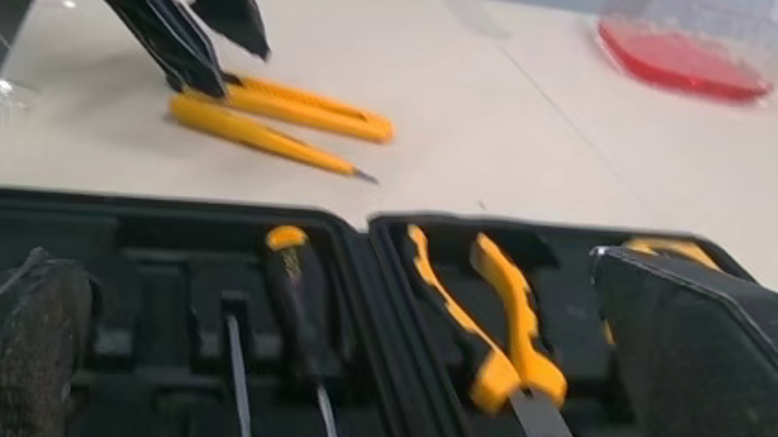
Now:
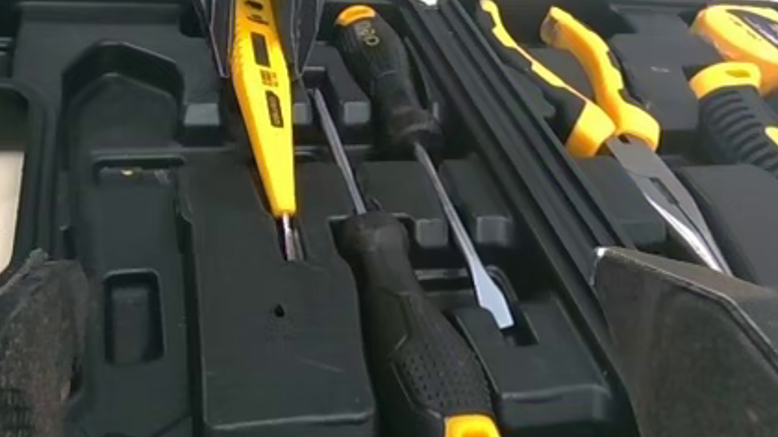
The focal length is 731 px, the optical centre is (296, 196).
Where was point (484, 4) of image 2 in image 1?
[411, 232]
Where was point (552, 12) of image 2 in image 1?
[480, 241]
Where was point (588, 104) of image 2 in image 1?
[494, 351]
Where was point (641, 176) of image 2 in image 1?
out of view
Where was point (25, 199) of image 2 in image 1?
out of view
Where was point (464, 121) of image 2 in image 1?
[370, 364]
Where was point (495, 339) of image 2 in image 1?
out of view
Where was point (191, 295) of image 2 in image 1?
out of view
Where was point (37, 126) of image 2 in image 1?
out of view
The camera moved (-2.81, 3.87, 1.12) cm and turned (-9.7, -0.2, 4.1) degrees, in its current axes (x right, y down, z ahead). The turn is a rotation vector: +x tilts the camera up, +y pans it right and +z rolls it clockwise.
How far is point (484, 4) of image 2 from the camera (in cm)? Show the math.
Same point in image 1: (411, 232)
Lens distortion: small
Corrected for the turn = (411, 232) rotated by (9.7, 0.2, -4.1) degrees = (412, 99)
Parallax in y = 99 − 4 = 95 px
Pixels from centre = 99 − 196 = -97 px
Depth = (focal length × move down − pixels from centre × move ahead) ÷ parallax = (731 × 3.87 − (-97) × 1.12) ÷ 95 = (2828.97 − (-108.64)) ÷ 95 = 2937.61 ÷ 95 = 30.9 cm
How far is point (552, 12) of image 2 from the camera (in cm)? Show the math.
Same point in image 1: (480, 241)
Lens distortion: small
Corrected for the turn = (480, 241) rotated by (9.7, 0.2, -4.1) degrees = (482, 103)
Parallax in y = 103 − 12 = 91 px
Pixels from centre = 103 − 196 = -93 px
Depth = (focal length × move down − pixels from centre × move ahead) ÷ parallax = (731 × 3.87 − (-93) × 1.12) ÷ 91 = (2828.97 − (-104.16)) ÷ 91 = 2933.13 ÷ 91 = 32.2 cm
